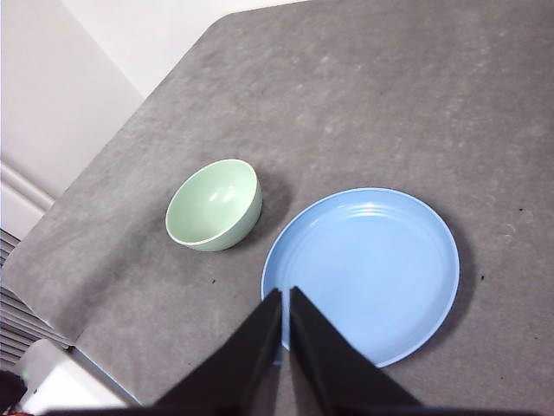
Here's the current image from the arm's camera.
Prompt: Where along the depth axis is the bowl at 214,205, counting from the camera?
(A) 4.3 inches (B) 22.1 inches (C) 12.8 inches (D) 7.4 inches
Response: B

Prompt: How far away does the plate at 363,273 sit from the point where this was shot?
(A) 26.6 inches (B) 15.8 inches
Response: B

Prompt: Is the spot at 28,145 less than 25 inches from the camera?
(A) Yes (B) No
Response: B

